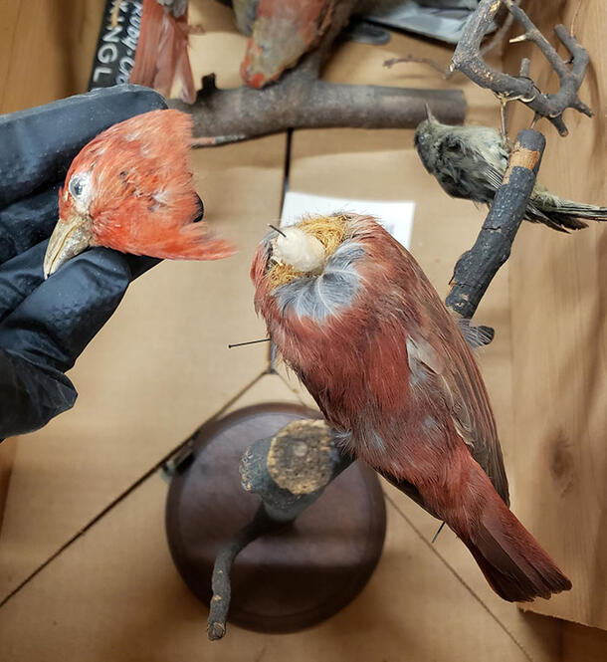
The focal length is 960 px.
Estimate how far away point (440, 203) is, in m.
0.552
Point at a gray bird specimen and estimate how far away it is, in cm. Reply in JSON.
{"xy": [486, 170], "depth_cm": 44.7}
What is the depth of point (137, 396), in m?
0.501
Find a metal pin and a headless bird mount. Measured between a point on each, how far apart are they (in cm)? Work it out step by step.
Metal pin: pixel (248, 342), depth ≈ 38.6 cm
Headless bird mount: pixel (397, 384), depth ≈ 30.8 cm
Offset in the image plane ≈ 5.4 cm
Depth offset = 38.6 - 30.8 = 7.8 cm
Straight-line distance = √(offset in the image plane² + depth offset²) = √(5.4² + 7.8²) = 9.5 cm
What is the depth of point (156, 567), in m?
0.459
